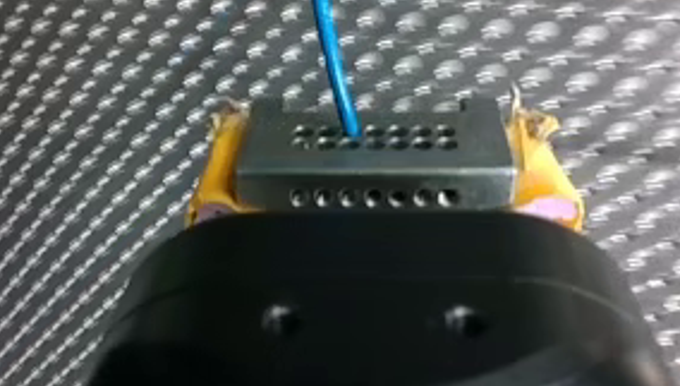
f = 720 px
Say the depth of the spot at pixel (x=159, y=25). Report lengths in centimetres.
Roughly 38.7 centimetres.
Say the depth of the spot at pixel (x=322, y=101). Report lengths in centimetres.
It's about 36.9 centimetres away.
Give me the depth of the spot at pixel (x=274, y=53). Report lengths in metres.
The depth is 0.368 metres.
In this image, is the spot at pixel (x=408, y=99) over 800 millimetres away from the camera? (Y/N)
N
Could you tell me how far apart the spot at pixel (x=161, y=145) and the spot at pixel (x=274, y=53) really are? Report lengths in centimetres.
roughly 9.6 centimetres
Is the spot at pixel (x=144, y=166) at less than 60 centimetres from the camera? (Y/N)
Y
